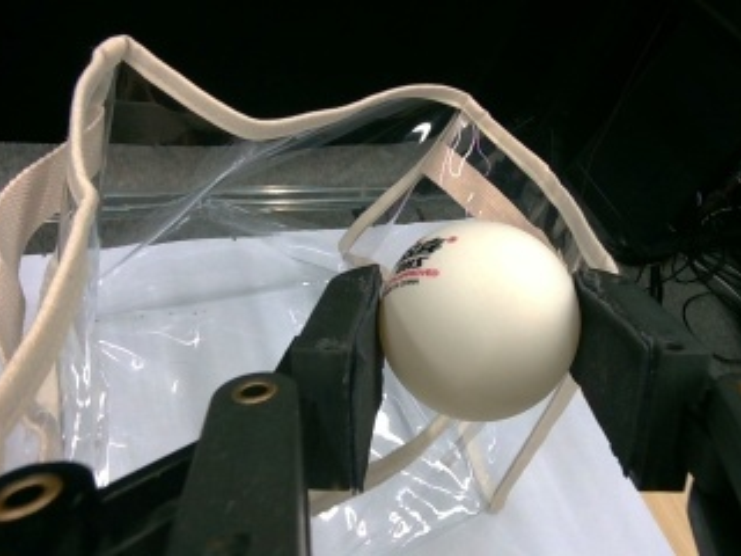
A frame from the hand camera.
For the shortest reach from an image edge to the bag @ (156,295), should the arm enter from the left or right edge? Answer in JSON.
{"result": "left"}

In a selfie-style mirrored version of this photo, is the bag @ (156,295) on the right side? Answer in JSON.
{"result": "yes"}

